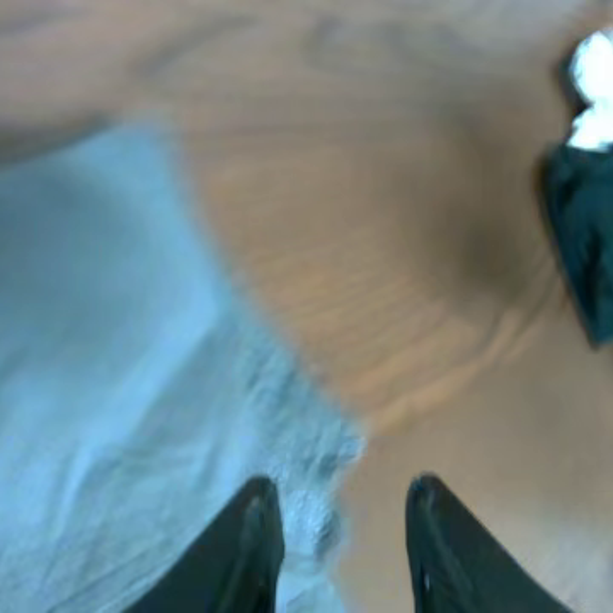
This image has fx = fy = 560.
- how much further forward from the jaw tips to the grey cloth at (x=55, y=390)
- 0.127 meters.
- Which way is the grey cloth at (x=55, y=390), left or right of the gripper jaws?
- Left.
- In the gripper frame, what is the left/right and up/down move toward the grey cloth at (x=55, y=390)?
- 0.125 meters left, then 0.065 meters down.
